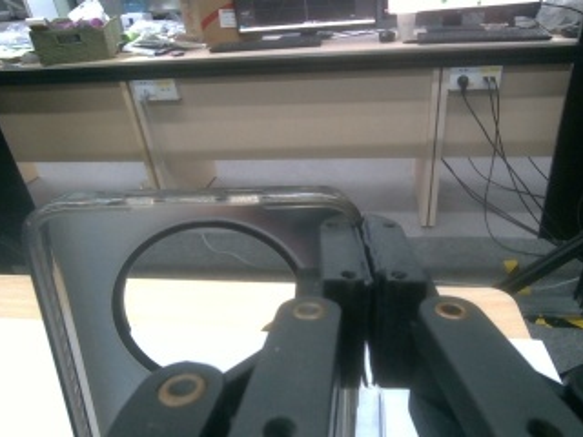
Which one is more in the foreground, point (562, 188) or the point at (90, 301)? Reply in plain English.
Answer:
The point at (90, 301) is nearer.
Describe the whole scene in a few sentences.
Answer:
A black gripper holds a clear-edged, phone-case-like object with a large round ring on its back, above a light wooden table with white areas on it. Behind it, a long desk carries monitors, keyboards, a box and assorted clutter. Black cables hang from a power outlet on the desk's front panel at the right, and the floor below is grey.
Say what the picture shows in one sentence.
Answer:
The picture shows a black robotic gripper by a translucent, case-like object with a dark ring, with a cluttered computer desk in the background.
